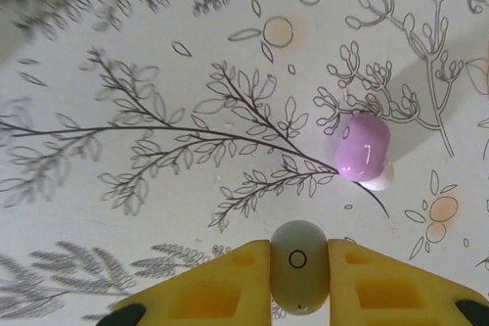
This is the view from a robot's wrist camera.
1. If this image were a map with north pointing down, which of the purple earbud at 362,148 or the mint-whitish earbud at 299,267 would lie further north?
The mint-whitish earbud
2. Turning the photo upside down by spinning it 180 degrees, on which side would the purple earbud at 362,148 appear, left or right?
Left
